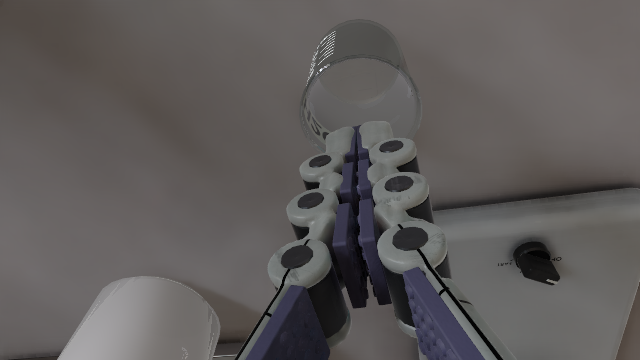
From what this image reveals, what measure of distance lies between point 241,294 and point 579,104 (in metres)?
0.293

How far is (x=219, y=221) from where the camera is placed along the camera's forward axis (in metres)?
0.318

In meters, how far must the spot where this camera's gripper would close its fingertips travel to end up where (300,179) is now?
0.146

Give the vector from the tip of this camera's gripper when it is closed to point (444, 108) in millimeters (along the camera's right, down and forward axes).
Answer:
(61, -41, 106)

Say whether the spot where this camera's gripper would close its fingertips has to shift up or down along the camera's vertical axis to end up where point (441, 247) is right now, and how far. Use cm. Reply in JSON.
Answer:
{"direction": "down", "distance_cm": 1.7}

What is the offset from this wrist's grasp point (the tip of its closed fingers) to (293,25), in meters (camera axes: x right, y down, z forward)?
(-0.031, -0.084, 0.084)

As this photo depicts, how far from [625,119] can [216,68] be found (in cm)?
25.1

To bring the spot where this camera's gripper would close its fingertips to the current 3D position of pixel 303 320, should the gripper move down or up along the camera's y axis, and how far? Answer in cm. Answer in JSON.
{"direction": "down", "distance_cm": 3.3}

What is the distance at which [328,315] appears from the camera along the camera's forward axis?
3.76 inches

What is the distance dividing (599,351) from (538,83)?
234mm

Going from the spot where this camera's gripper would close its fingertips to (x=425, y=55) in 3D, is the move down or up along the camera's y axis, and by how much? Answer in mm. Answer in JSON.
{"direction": "up", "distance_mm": 68}

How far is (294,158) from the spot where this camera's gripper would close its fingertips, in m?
0.138

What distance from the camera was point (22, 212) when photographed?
12.83 inches

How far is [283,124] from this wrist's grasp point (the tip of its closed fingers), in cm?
13.0

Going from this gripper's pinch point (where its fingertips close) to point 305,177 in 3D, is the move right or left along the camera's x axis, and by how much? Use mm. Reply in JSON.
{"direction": "left", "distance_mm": 20}

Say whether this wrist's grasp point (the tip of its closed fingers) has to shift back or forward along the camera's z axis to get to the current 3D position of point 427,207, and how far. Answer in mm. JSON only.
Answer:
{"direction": "back", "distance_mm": 40}

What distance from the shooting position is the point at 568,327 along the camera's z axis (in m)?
0.317

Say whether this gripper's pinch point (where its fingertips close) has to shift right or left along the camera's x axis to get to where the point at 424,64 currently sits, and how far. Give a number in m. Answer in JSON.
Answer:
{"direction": "right", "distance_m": 0.045}

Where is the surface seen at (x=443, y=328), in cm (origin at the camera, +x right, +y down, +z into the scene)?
(2.1, 2.5, 6.9)

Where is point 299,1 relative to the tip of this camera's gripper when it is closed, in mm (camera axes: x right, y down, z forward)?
(-27, -94, 76)
